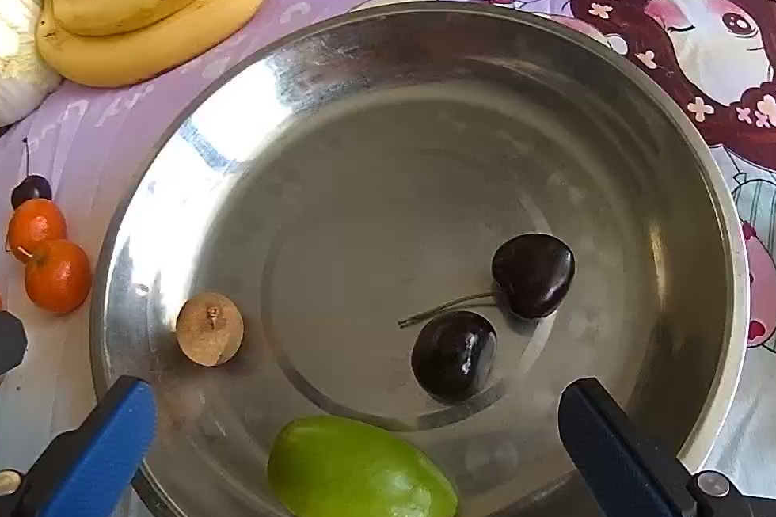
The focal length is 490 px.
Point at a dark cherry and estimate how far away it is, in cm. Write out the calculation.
Pixel: (452, 355)
Endpoints: (436, 398), (467, 311)
Apparent span = sqrt((467 - 436)^2 + (398 - 311)^2) = 92 px
Physical span ≈ 2.8 cm
Distance from the camera = focal length * physical span / apparent span = 490 * 2.8 / 92 = 14.9 cm
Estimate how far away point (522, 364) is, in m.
0.153
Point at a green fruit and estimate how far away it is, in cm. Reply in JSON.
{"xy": [346, 477], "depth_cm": 12.2}
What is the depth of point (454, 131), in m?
0.203
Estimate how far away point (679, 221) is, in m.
0.141
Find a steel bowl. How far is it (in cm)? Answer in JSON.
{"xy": [346, 184], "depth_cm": 20.5}
